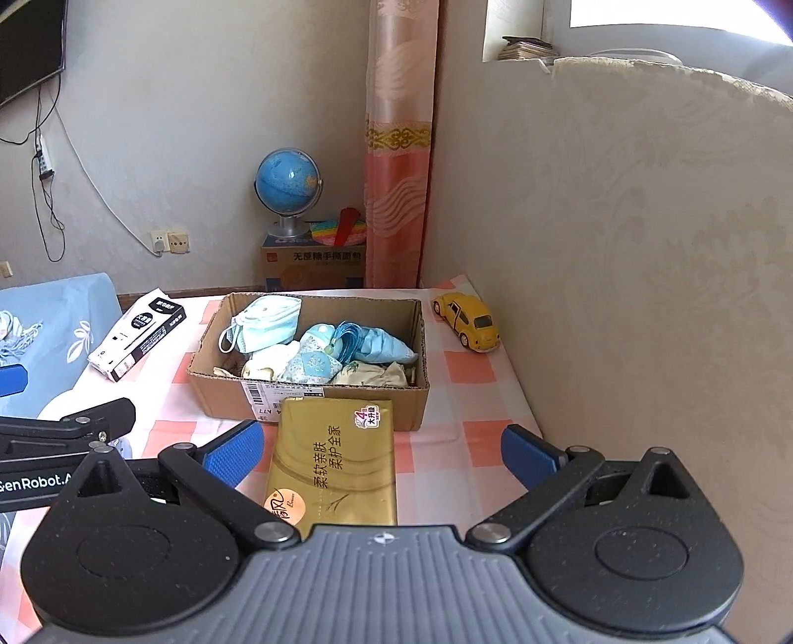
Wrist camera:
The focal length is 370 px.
the pale blue face mask near x=268, y=320 how wide
In inches, please. Answer: 2.0 inches
distance from camera to the yellow toy car near x=466, y=314? In inches, please. Answer: 18.0 inches
From this photo, how wide is the yellow toy car near x=466, y=314? In inches, please. Answer: 2.1 inches
Give me the depth of the pale blue face mask near x=268, y=320. In inches, please. Answer: 14.4 inches
Along the viewing direction, how far away is the cardboard box near x=224, y=397? In inches, please. Answer: 12.9 inches
